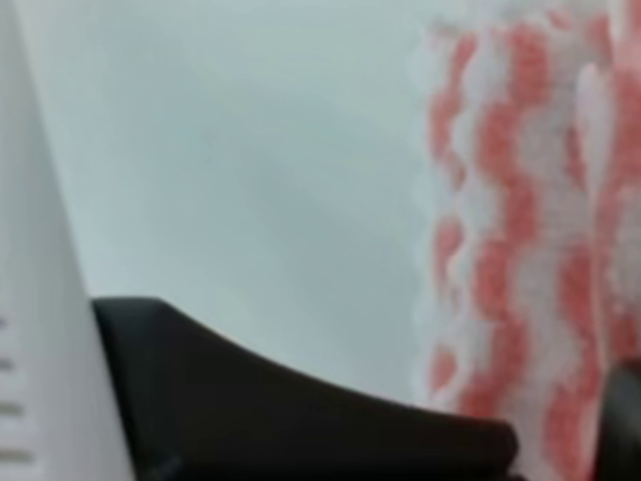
which one is more distant point (322, 79) or point (318, 471)
Use a full sentence. Answer: Of point (322, 79) and point (318, 471), the camera is farther from point (322, 79).
Estimate, in the real 3D scene, the distance from point (228, 27) to point (211, 258). Use a full sentence. Answer: The straight-line distance between point (228, 27) and point (211, 258) is 4.3 centimeters.
Estimate the distance that separates point (352, 355) and point (322, 79). Use a full sentence. Answer: The straight-line distance between point (352, 355) and point (322, 79) is 4.9 centimeters.
